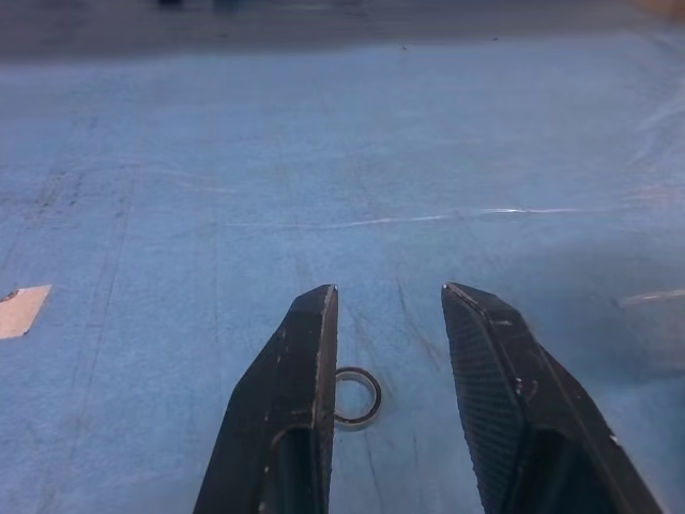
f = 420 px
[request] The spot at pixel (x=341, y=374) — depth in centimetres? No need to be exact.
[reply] 15 cm
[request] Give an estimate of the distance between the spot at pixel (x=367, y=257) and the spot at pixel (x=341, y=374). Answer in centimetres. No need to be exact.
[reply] 6 cm
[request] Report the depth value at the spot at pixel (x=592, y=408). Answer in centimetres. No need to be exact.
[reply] 6 cm
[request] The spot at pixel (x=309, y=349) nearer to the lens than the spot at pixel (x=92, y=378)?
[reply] Yes
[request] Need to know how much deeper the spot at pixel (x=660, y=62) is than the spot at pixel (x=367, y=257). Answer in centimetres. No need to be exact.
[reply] 18 cm
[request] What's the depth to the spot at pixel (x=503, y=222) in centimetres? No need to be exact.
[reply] 21 cm
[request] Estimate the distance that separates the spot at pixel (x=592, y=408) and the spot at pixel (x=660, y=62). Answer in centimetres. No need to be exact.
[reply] 44 cm
